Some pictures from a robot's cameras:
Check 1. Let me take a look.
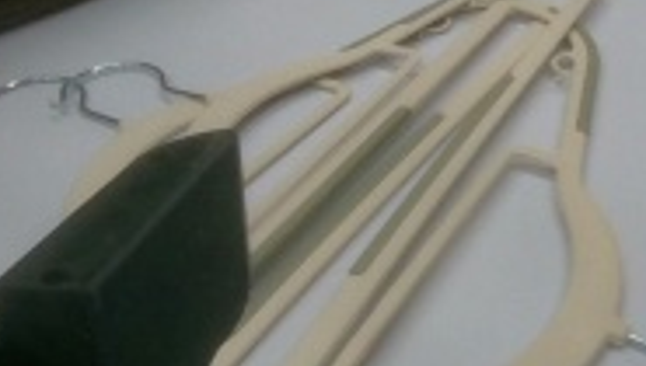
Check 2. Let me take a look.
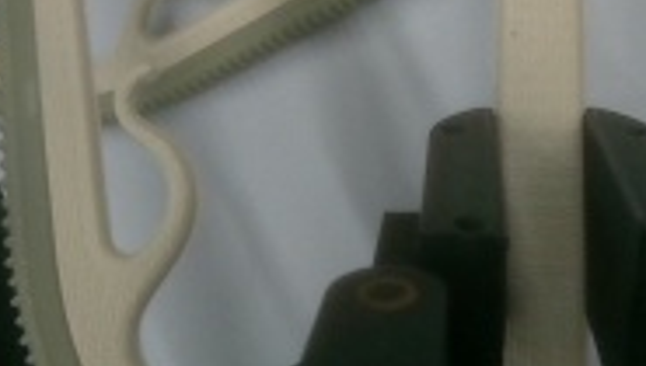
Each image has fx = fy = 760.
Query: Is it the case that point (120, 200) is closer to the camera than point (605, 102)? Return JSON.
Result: {"answer": false}
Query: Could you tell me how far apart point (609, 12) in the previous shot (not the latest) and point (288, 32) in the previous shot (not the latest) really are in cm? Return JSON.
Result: {"answer_cm": 18}
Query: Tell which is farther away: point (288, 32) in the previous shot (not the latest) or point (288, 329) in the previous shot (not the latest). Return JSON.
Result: {"answer": "point (288, 32) in the previous shot (not the latest)"}
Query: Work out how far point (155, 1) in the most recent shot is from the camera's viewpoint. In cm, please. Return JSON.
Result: {"answer_cm": 16}
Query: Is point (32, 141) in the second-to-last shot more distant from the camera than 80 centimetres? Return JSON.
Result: {"answer": false}
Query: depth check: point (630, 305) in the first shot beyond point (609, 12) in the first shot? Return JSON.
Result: {"answer": false}
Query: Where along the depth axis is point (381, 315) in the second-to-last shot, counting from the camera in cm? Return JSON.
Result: {"answer_cm": 26}
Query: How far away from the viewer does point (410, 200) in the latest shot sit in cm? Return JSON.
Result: {"answer_cm": 14}
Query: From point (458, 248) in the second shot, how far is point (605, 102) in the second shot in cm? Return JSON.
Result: {"answer_cm": 7}
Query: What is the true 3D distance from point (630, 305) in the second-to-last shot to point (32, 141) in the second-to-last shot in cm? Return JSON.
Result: {"answer_cm": 26}
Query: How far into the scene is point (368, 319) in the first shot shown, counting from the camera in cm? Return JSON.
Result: {"answer_cm": 26}
